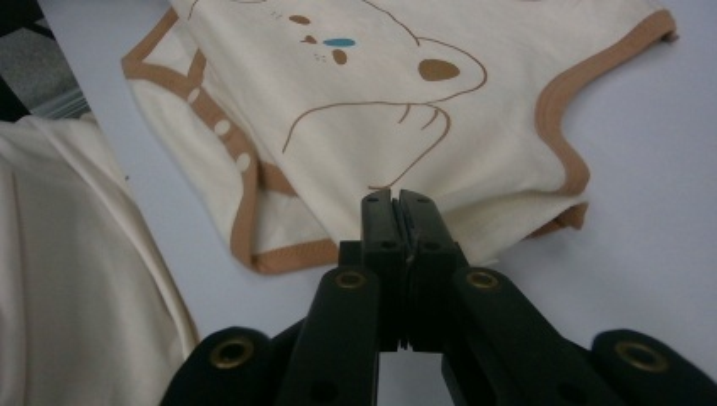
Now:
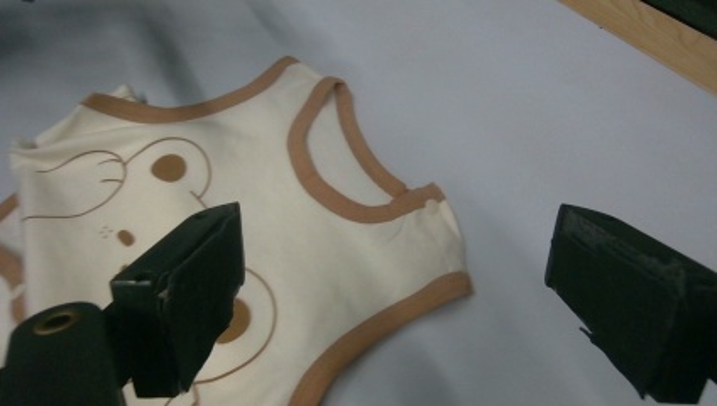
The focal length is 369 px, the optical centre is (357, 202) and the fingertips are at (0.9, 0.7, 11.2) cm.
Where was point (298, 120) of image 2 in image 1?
out of view
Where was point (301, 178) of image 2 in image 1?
out of view
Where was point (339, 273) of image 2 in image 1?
[528, 37]
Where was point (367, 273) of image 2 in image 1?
[559, 33]
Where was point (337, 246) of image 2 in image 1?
[517, 18]
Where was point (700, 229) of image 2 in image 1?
out of view
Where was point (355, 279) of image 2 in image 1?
[549, 40]
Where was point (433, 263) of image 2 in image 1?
[636, 8]
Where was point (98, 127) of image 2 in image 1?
out of view
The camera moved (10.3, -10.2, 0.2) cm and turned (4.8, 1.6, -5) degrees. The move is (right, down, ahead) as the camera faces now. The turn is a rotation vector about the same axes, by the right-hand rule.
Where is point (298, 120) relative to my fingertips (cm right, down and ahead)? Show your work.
Match in image 1: out of view, so can't triangulate
Depth ≈ 26.0 cm
Right of the camera = (x - centre x) · depth / focal length = (298 - 357) · 26.0 / 369 = -4.2 cm
Down from the camera = (y - centre y) · depth / focal length = (120 - 202) · 26.0 / 369 = -5.8 cm
From the fingertips = (right, down, depth) - fingertips = (-4.2, -5.8, 26.0) - (0.9, 0.7, 11.2) = (-5.1, -6.5, 14.8) cm
Between the fingers? no
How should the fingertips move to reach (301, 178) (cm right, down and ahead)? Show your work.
Match in image 1: out of view, so can't triangulate
Depth ≈ 23.4 cm
Right of the camera = (x - centre x) · depth / focal length = (301 - 357) · 23.4 / 369 = -3.6 cm
Down from the camera = (y - centre y) · depth / focal length = (178 - 202) · 23.4 / 369 = -1.5 cm
From the fingertips = (right, down, depth) - fingertips = (-3.6, -1.5, 23.4) - (0.9, 0.7, 11.2) = (-4.5, -2.2, 12.2) cm
Between the fingers? no
